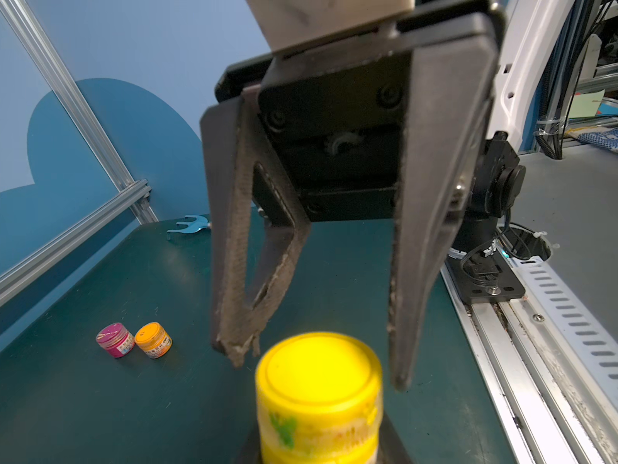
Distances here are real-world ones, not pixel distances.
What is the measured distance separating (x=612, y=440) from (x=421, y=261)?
27.8 cm

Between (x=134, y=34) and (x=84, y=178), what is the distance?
298mm

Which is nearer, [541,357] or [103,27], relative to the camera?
[541,357]

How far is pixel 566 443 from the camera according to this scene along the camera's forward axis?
0.623ft

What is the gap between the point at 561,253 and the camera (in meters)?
0.342

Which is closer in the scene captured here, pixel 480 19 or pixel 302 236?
pixel 480 19

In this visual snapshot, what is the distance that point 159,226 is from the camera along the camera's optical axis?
26.16 inches

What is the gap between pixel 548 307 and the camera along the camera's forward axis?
285 millimetres

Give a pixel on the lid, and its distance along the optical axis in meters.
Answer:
(313, 375), 0.065 meters

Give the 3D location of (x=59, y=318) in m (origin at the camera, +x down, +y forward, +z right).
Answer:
(0.140, 0.451, -0.429)

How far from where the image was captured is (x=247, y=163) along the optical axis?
0.322 ft

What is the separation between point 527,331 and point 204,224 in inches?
23.02

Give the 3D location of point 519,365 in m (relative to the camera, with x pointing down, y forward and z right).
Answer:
(0.125, 0.243, 0.210)

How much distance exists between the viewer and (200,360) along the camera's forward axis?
1.051 ft

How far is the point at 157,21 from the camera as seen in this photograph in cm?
51.9

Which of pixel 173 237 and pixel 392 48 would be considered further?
pixel 173 237

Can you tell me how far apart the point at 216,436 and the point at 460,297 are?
12.22 inches

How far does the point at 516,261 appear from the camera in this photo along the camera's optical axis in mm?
345
